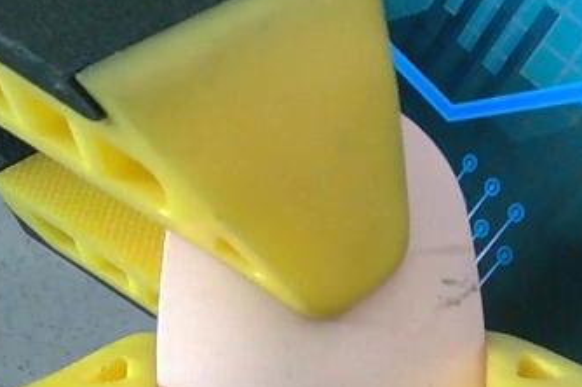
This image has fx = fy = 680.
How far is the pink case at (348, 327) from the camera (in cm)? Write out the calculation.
Real span ≈ 3.8 cm
Opposite edges: (159, 327), (483, 327)
Span in pixels = 483 - 159 = 324 px
Depth = focal length * real span / span in pixels = 680 * 3.8 / 324 = 8.0 cm
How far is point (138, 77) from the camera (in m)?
0.064
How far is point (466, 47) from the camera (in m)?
0.727
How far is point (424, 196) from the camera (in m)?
0.088
